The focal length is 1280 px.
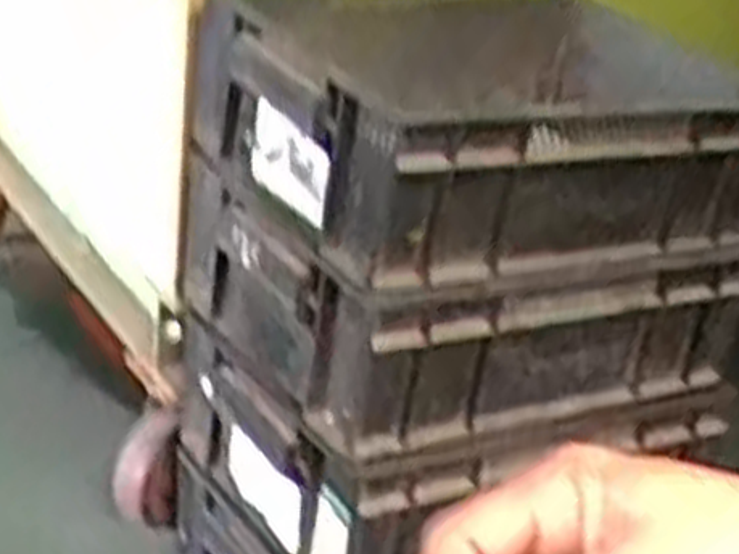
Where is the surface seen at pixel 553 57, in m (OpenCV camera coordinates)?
(0.150, -0.179, 1.046)

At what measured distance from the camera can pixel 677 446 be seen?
945 mm

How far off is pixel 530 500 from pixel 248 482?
1.942ft

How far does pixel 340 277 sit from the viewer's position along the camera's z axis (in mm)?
760

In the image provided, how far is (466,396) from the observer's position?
2.670 ft

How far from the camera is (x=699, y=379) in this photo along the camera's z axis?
93.4 cm

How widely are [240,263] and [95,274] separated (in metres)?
0.41

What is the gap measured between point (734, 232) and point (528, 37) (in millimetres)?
280

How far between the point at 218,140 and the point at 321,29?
0.11 metres

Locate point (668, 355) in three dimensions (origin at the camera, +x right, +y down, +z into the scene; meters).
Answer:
(0.212, 0.055, 0.904)

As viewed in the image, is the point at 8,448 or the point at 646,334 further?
the point at 8,448

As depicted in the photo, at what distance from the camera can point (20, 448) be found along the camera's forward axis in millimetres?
1136

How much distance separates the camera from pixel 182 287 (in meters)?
0.97

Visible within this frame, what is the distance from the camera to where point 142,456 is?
1053 millimetres

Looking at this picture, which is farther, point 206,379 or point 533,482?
point 206,379

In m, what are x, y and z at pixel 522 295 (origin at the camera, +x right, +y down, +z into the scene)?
(0.094, 0.011, 0.784)

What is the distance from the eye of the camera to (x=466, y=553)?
329 millimetres

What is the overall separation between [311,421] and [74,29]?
1.699ft

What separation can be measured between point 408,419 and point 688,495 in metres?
0.48

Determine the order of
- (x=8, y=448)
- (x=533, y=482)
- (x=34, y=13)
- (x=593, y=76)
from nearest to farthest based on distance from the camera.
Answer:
(x=533, y=482) < (x=593, y=76) < (x=8, y=448) < (x=34, y=13)

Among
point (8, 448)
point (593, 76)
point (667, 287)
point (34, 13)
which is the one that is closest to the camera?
point (667, 287)

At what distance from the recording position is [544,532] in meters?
0.34

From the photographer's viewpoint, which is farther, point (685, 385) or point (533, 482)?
point (685, 385)
